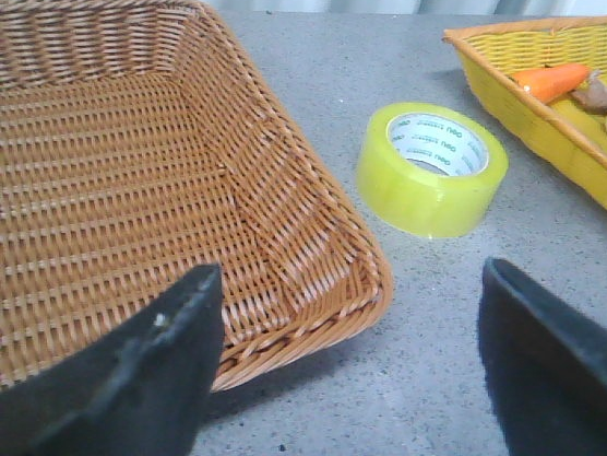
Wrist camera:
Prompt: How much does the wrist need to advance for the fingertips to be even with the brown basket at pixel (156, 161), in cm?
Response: about 25.4cm

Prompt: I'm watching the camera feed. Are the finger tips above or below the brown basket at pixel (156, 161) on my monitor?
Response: below

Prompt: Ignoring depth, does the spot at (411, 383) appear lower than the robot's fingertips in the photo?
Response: yes

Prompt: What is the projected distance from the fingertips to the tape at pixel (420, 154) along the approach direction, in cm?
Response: about 34.0cm

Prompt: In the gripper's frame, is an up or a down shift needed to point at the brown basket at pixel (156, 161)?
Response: down

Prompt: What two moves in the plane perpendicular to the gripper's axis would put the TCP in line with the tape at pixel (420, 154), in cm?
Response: 6.6cm right and 7.7cm down

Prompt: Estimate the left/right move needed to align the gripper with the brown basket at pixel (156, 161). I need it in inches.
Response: 5.1in left

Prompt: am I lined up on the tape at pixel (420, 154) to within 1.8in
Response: no

